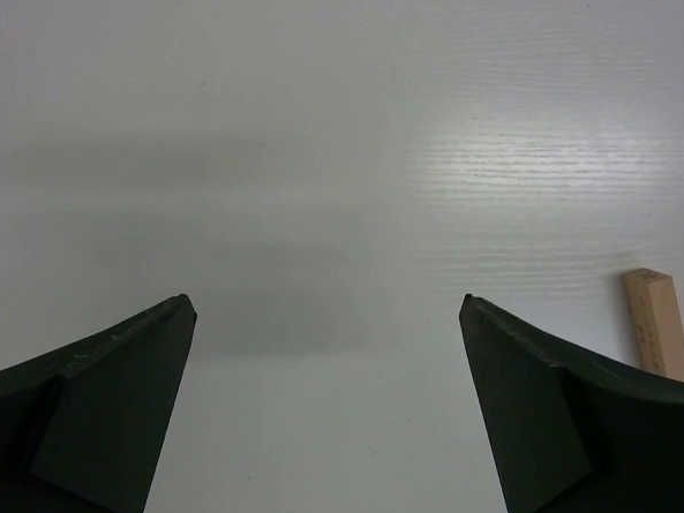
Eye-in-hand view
- the depth at the spot at pixel (x=209, y=292)?
- 28.4 centimeters
- Give me the range from the camera to the spot at pixel (x=558, y=477).
- 8.4 centimeters
- Find the real distance, not the image one, between the spot at pixel (x=391, y=211) and the spot at pixel (x=531, y=100).
- 10.1 centimeters
- how far away is the spot at pixel (x=531, y=100) from the camera in this shot
- 25.5 centimeters
